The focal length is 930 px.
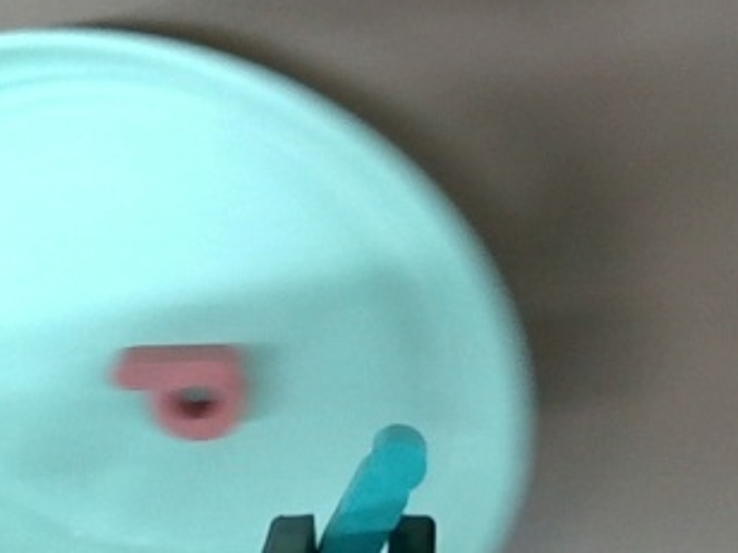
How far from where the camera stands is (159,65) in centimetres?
19.1

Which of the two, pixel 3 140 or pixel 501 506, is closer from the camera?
pixel 3 140

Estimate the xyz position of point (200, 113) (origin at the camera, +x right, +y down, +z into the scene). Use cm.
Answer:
(-3.7, -3.7, 20.7)

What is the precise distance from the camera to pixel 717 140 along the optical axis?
215 mm

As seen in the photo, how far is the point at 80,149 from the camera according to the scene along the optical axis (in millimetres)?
215

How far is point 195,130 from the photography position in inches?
8.27

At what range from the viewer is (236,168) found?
21.5cm

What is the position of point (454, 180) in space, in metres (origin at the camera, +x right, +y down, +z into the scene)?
(0.021, -0.023, 0.222)

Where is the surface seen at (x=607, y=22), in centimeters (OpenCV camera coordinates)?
(5.4, -5.7, 20.4)

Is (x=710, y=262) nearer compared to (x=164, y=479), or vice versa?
(x=710, y=262)

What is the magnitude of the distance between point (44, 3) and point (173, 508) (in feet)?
0.453

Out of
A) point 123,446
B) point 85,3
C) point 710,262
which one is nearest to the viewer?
point 85,3

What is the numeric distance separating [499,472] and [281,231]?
0.261 feet

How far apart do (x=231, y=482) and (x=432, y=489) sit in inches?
2.16

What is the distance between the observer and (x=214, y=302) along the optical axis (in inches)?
9.19

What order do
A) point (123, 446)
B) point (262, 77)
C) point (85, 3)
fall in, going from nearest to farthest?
point (262, 77) < point (85, 3) < point (123, 446)

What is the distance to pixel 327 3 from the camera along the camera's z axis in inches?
8.04

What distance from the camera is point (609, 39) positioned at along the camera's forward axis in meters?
0.205

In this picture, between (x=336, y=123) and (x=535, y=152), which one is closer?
(x=336, y=123)

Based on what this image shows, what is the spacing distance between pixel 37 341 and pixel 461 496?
11.5 centimetres

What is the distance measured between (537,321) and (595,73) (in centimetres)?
6.6

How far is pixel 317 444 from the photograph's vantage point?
25.0 cm
